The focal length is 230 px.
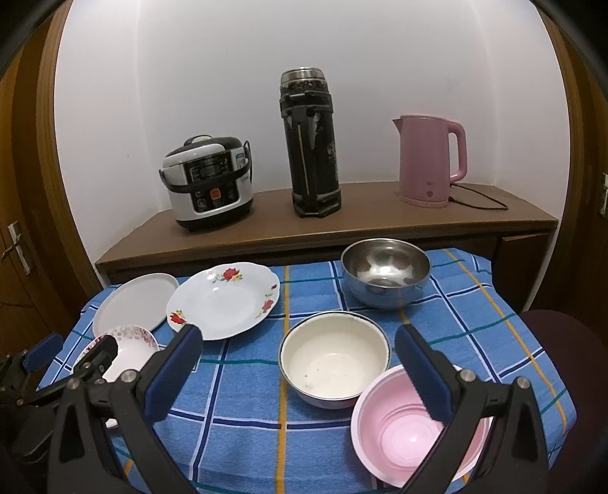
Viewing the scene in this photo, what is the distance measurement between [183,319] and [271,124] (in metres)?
0.657

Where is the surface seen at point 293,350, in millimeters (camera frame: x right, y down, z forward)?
(-3, 93, 228)

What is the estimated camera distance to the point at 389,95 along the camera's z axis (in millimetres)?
609

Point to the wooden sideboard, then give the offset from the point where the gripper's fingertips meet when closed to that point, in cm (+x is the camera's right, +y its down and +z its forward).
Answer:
(380, 224), offset (16.3, -10.6, 30.4)

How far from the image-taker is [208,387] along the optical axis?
0.729 feet

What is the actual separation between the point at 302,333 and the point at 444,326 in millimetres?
189

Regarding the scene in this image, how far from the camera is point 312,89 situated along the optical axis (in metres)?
0.373

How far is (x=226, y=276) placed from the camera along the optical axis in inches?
15.40

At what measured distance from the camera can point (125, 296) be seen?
38.2 centimetres

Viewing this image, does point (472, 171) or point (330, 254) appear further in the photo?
point (472, 171)

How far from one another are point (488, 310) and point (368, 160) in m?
0.638

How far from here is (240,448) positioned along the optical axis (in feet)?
0.520

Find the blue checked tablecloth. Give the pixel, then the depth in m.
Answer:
(243,429), 0.176 m

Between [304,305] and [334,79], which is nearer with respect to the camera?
[304,305]

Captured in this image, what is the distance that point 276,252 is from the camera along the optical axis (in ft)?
1.484

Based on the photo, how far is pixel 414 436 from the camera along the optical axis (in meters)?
0.145

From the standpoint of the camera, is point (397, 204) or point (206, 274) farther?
point (397, 204)

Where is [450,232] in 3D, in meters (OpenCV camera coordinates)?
(0.327, -0.059, 0.416)

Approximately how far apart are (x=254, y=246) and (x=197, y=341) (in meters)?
0.346
